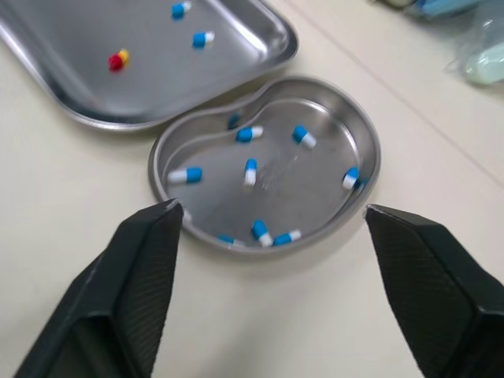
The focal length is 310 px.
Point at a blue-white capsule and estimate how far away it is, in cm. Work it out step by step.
Position in the image: (302, 135)
Edge pixels: (294, 129), (313, 147)
Span in the image = √((313 − 294)² + (147 − 129)²) = 26 px
Physical span ≈ 2.1 cm
Distance from the camera = focal length × physical span / span in the image = 310 × 2.1 / 26 = 25.0 cm
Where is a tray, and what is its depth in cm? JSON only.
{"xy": [64, 39], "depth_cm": 23.7}
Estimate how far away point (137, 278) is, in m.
0.06
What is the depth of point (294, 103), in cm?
26.3
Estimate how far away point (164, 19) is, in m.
0.28
